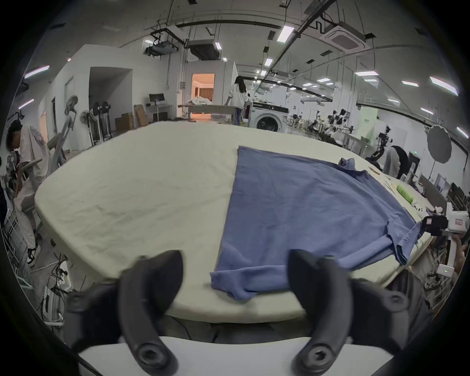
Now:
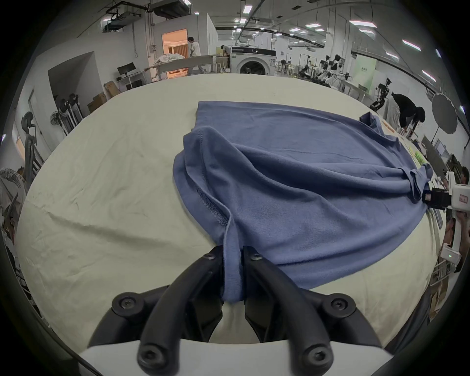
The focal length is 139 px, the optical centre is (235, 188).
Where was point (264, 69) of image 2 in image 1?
[277, 124]
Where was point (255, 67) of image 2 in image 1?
[270, 122]
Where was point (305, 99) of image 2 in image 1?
[305, 153]
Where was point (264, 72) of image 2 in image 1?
[276, 127]
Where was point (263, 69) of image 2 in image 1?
[276, 124]
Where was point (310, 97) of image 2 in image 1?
[309, 151]
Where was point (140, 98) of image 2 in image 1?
[188, 132]
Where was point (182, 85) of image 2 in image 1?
[219, 131]
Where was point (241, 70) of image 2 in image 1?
[258, 124]
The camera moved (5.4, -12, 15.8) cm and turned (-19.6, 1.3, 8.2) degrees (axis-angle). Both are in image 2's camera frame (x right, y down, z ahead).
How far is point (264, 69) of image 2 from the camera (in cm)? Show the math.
Match in image 1: (277, 124)
Lens distortion: too large to triangulate
Estimated depth ≈ 139.6 cm
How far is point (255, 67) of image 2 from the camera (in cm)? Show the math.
Match in image 1: (270, 122)
Lens distortion: too large to triangulate
Estimated depth ≈ 139.9 cm
